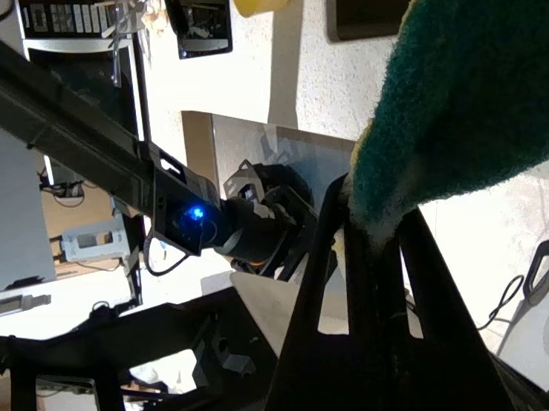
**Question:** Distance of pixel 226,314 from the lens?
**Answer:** 33.1 cm

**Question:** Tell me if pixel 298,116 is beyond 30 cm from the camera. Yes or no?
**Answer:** Yes

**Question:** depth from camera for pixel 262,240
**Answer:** 67.5 cm

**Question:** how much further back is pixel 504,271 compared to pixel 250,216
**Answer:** 69.9 cm

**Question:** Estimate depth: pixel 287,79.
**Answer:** 62.4 cm

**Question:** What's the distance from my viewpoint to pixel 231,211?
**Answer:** 66.2 cm

